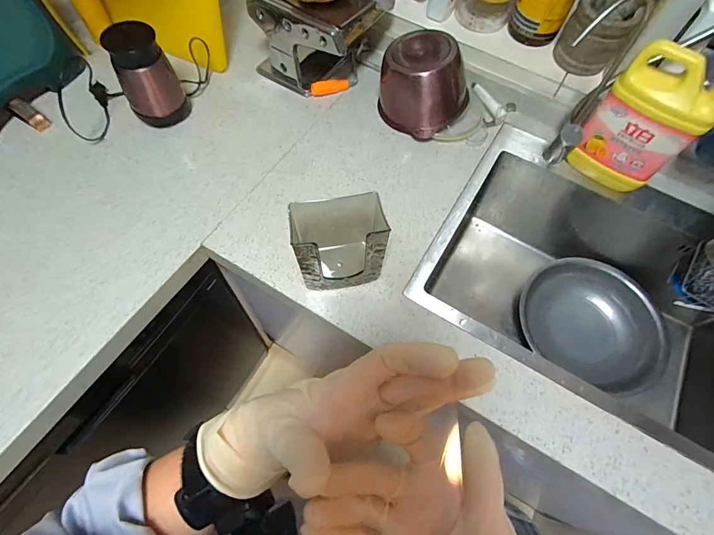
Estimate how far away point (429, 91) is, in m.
0.624
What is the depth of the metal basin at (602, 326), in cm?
76.4
